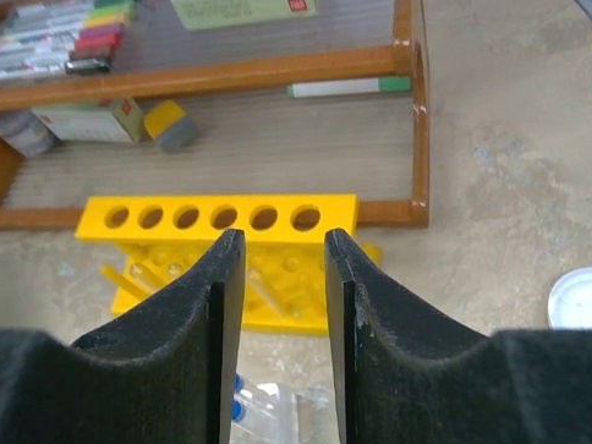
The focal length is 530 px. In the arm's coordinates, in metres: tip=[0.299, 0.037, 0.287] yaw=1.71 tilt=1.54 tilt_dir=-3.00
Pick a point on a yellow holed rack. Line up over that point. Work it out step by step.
Yellow holed rack: at (163, 228)
Spot straight below the gripper: (409, 435)
Gap right in the picture ≈ -0.154 m
Gap up in the picture ≈ 0.139 m
Picture right, in the arm's axes = (cos(yaw), sin(yaw)) = (cos(1.71), sin(1.71)) = (-0.139, 0.990)
Picture up, in the arm's axes = (-sin(yaw), cos(yaw)) = (-0.990, -0.139)
Move = gap right · picture right + gap up · picture up = -0.154 · (-0.139, 0.990) + 0.139 · (-0.990, -0.139) = (-0.116, -0.172) m
Target = tip + move = (0.299, 0.037) + (-0.116, -0.172) = (0.183, -0.135) m
Distance to move = √((-0.116)² + (-0.172)²) = 0.207 m
Lined up already (within 0.02 m)? 0.207 ≥ 0.02, so no
